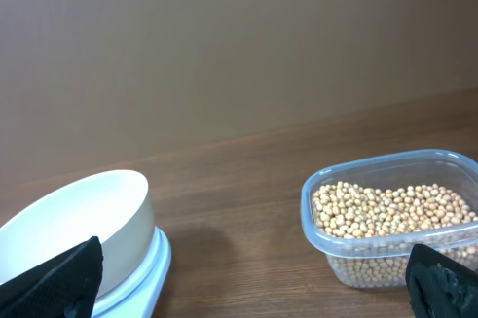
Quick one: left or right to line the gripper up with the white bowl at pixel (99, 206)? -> left
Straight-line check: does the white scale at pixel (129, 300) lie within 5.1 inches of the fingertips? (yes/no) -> no
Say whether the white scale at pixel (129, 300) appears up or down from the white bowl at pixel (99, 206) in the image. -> down
